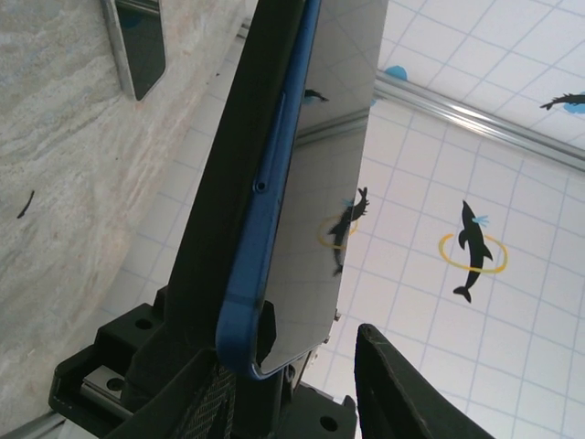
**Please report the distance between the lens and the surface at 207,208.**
0.066 meters.

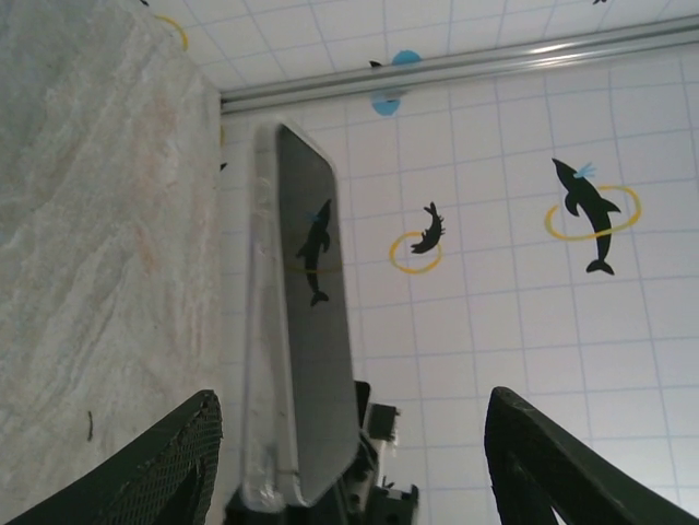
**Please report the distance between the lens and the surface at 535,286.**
0.636 meters.

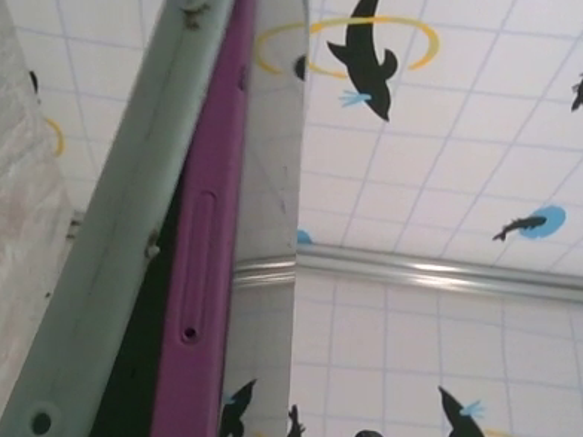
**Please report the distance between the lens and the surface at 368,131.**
0.654 meters.

